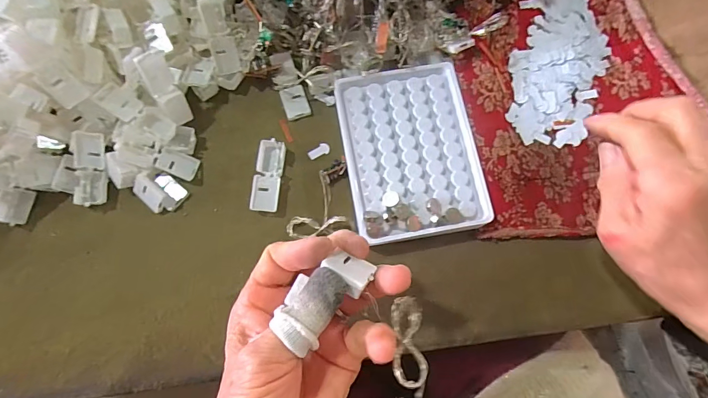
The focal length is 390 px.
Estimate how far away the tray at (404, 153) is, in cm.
28.9
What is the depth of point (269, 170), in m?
0.292
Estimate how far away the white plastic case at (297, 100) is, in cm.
31.9
